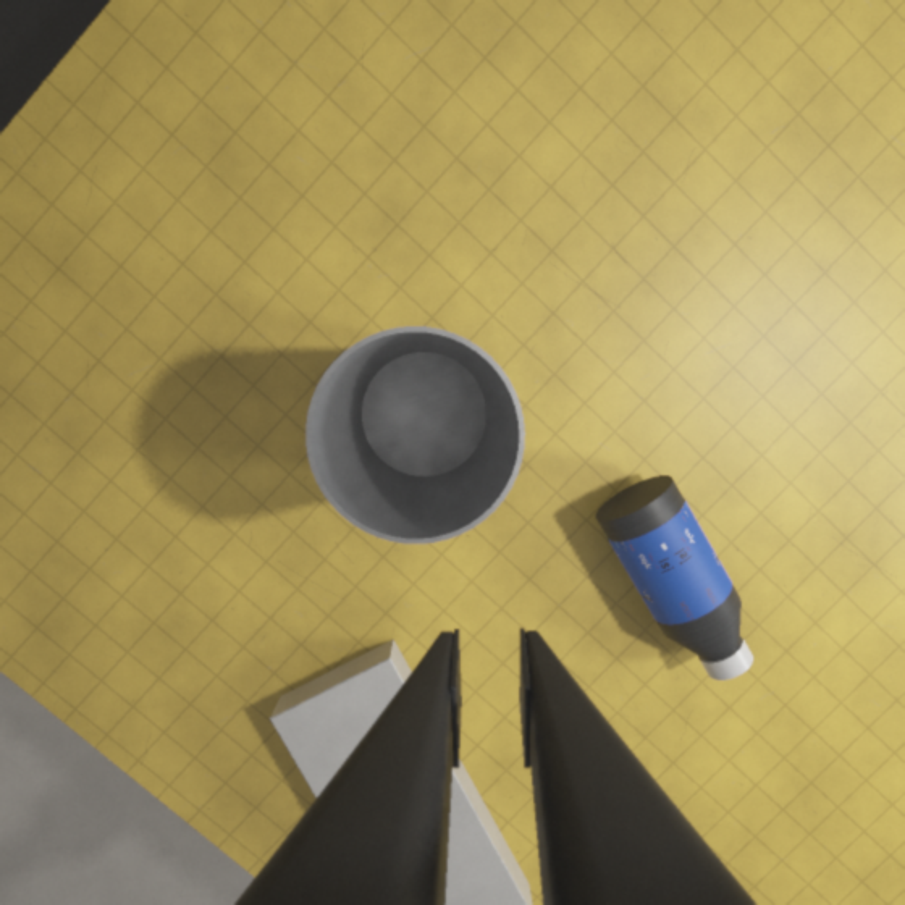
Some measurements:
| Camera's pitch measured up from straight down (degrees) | 7 |
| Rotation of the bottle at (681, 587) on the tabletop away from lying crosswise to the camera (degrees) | 59 |
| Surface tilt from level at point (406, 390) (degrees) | 0 |
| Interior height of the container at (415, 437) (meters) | 0.147 |
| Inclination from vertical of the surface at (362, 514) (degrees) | 2 |
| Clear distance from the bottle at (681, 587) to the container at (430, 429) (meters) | 0.081 |
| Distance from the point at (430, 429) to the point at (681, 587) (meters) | 0.179 |
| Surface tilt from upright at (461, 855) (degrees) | 90 |
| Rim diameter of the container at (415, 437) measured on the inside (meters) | 0.088 |
